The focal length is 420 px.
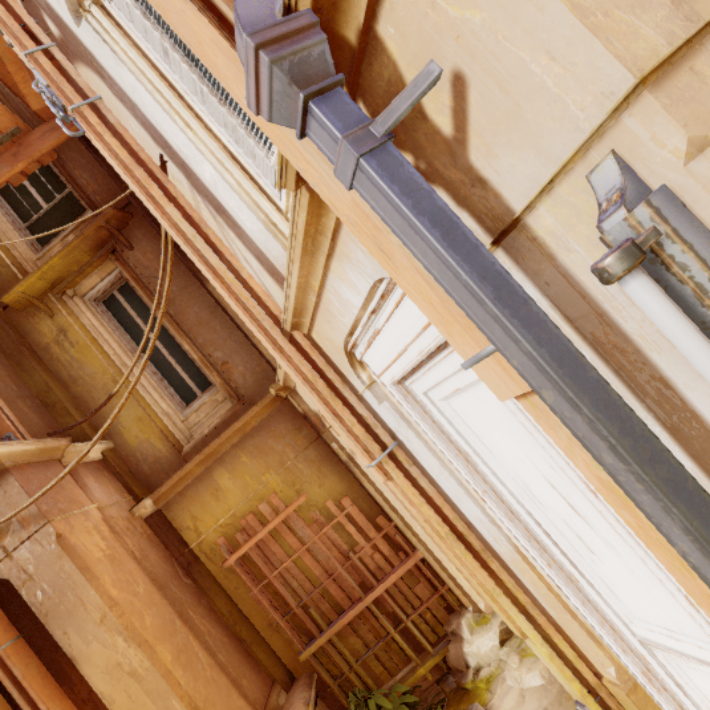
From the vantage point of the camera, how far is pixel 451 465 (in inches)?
135

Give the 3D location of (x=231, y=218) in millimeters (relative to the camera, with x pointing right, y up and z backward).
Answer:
(-1196, 1326, -4267)

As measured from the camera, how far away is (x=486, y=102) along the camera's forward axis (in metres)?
1.16

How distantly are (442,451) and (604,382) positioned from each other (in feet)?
8.01

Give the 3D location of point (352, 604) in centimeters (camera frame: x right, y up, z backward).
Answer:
(-3, -352, -586)

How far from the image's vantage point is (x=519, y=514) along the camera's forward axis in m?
3.21

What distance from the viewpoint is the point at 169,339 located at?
7166mm

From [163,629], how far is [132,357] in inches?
159

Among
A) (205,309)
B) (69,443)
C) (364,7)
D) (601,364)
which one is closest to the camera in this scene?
(364,7)

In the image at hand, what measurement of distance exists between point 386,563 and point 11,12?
762 centimetres

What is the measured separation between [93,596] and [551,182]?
17.6 ft

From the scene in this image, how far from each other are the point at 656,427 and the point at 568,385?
55 centimetres

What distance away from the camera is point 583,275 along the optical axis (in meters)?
1.24

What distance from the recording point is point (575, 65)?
0.95 m

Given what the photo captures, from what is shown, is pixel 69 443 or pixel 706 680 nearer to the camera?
pixel 706 680

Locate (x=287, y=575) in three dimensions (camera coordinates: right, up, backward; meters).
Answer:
(-0.95, -3.14, -5.97)

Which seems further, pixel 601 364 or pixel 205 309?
pixel 205 309

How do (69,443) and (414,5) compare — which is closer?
(414,5)

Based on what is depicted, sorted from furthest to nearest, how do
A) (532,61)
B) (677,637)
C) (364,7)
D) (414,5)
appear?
(677,637)
(364,7)
(414,5)
(532,61)

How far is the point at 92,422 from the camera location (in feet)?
21.8

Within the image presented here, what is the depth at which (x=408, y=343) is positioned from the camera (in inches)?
109

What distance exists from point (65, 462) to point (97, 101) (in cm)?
418

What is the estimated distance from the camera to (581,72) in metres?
0.94
